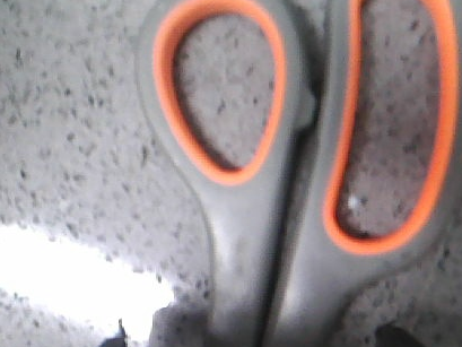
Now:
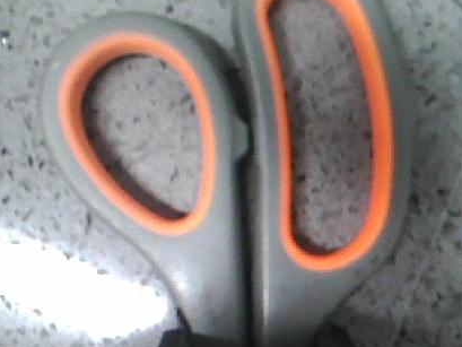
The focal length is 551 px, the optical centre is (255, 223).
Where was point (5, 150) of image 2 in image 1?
[68, 91]
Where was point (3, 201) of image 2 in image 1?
[68, 139]
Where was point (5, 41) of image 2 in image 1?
out of view
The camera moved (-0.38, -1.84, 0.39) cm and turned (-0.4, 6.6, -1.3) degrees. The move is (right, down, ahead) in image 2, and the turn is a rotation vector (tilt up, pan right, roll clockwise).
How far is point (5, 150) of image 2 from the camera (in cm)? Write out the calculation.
Same point in image 1: (68, 91)
Lens distortion: small
Without the rotation = (68, 91) rotated by (0.4, -6.6, 1.3) degrees = (-3, 75)
Shift in y = 75 - 150 = -75 px
Pixels from centre = 75 - 223 = -148 px
Depth = (focal length × move down - pixels from centre × move ahead) / shift = (551 × (-1.84) - (-148) × 0.39) / (-75) = (-1013.84 - (-57.72)) / (-75) = -956.12 / (-75) = 12.7 cm
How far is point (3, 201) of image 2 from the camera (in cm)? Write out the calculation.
Same point in image 1: (68, 139)
Lens distortion: small
Without the rotation = (68, 139) rotated by (0.4, -6.6, 1.3) degrees = (-4, 126)
Shift in y = 126 - 201 = -75 px
Pixels from centre = 126 - 223 = -97 px
Depth = (focal length × move down - pixels from centre × move ahead) / shift = (551 × (-1.84) - (-97) × 0.39) / (-75) = (-1013.84 - (-37.83)) / (-75) = -976.01 / (-75) = 13.0 cm
